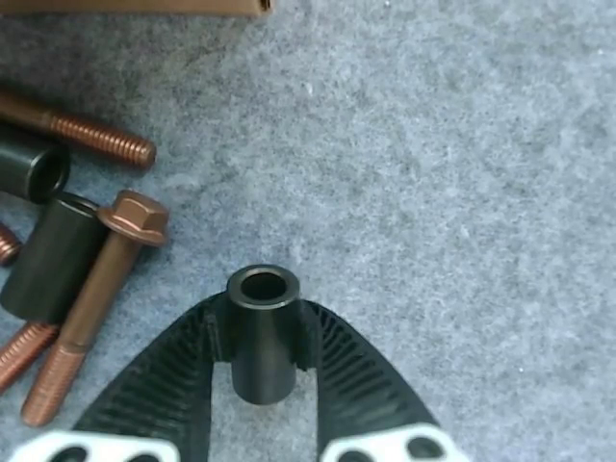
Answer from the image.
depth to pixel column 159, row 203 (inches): 4.9
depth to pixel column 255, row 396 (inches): 4.5
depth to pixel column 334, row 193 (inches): 5.2
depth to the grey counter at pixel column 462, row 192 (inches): 5.1
